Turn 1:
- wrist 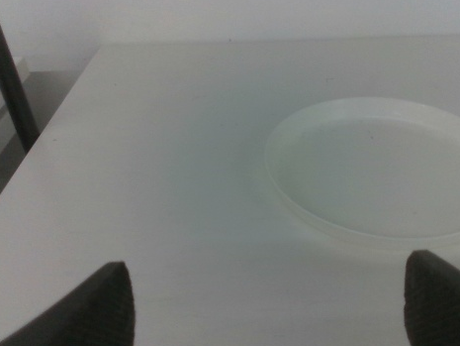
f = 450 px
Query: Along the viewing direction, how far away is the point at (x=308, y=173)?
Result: 368 millimetres
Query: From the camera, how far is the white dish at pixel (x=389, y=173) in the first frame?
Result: 359 millimetres
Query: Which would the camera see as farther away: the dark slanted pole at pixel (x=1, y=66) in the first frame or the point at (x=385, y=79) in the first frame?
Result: The point at (x=385, y=79) in the first frame
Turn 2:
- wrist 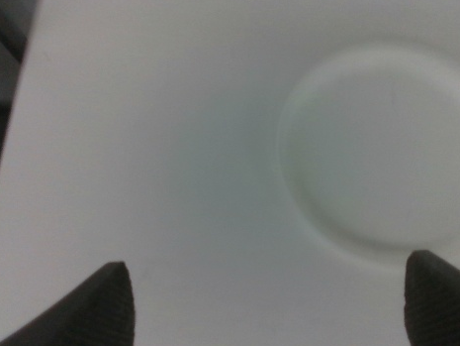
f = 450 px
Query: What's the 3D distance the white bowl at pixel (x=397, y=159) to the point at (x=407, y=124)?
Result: 32 millimetres
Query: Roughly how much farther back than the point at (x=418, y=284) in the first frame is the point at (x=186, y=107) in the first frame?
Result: 368 millimetres
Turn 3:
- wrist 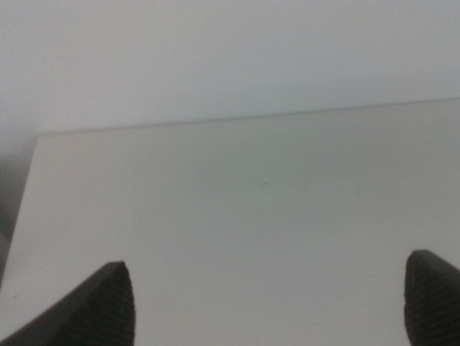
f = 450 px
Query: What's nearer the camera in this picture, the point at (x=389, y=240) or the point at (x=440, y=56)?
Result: The point at (x=389, y=240)
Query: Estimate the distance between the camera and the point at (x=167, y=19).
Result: 523 millimetres
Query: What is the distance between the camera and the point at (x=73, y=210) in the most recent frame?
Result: 545 millimetres
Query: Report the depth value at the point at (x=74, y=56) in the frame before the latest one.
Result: 387 millimetres
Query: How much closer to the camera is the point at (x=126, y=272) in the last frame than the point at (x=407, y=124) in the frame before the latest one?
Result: 247 millimetres
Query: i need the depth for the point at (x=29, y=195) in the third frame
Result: 564 millimetres
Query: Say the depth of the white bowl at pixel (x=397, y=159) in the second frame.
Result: 355 millimetres
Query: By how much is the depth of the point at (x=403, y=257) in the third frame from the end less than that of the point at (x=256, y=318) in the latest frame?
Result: 153 millimetres
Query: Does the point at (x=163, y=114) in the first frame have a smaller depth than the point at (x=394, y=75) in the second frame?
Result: No
